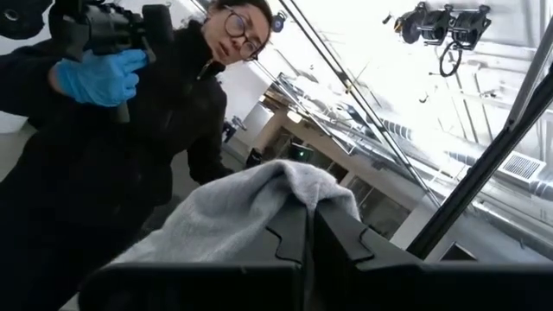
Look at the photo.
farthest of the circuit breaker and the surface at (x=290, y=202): not found
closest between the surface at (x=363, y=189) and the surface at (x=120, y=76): surface at (x=120, y=76)
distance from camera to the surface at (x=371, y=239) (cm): 6.8
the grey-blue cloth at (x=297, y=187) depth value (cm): 9.3
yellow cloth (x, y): not in frame
